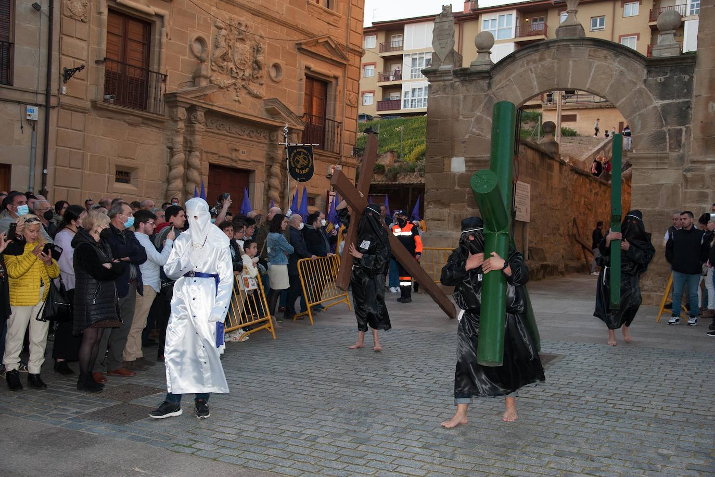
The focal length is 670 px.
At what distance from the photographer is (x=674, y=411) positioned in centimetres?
540

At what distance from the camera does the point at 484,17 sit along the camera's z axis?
56.0 metres

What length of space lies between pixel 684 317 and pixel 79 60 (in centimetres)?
1326

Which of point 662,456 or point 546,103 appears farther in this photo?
point 546,103

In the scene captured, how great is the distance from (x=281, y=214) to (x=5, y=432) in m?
6.12

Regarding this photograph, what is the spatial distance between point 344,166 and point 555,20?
37.9 meters

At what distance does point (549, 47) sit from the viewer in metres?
12.9

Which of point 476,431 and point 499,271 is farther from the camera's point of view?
point 476,431

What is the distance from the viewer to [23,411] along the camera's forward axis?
5.22m

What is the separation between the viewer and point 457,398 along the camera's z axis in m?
4.98

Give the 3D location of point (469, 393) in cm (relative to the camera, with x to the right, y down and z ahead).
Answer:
(83, 115, 493)

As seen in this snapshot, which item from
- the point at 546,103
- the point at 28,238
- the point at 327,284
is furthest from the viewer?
the point at 546,103

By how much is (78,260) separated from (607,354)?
5837 mm

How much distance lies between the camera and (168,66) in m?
16.7

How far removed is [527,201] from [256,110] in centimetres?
818

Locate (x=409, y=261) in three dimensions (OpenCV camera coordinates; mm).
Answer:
(691, 309, 8883)

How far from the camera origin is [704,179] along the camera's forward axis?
38.4 ft

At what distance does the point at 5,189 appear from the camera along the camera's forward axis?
14.0 m

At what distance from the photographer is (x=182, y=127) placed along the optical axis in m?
16.8

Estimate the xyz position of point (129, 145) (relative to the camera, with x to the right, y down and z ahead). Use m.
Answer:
(-5.45, -2.22, 15.93)

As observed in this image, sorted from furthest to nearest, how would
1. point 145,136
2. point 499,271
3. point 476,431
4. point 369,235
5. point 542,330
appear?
point 145,136 > point 542,330 > point 369,235 > point 476,431 > point 499,271

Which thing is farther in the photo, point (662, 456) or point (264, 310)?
point (264, 310)

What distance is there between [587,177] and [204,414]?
61.5 feet
